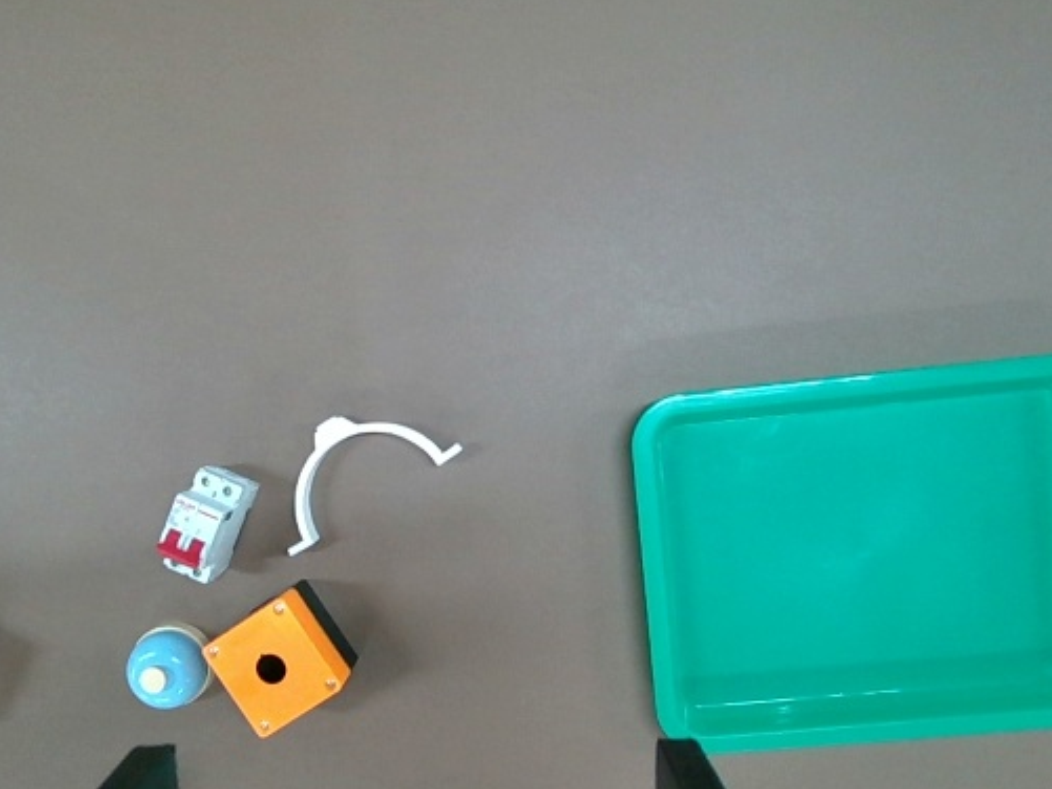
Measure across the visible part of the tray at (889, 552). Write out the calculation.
Actual size ~ 26.1 cm
Edge pixels: (871, 376), (901, 738)
Size in pixels = sqrt((901 - 871)**2 + (738 - 376)**2) = 363 px
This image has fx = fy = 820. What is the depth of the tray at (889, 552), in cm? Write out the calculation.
Distance from the camera = focal length * actual size / size in pixels = 820 * 26.1 / 363 = 59.0 cm
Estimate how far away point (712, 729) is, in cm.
59.5
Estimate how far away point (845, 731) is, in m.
0.584
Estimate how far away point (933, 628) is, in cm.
59.2
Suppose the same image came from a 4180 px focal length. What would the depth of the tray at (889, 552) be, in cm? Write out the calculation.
Distance from the camera = focal length * actual size / size in pixels = 4180 * 26.1 / 363 = 300.5 cm
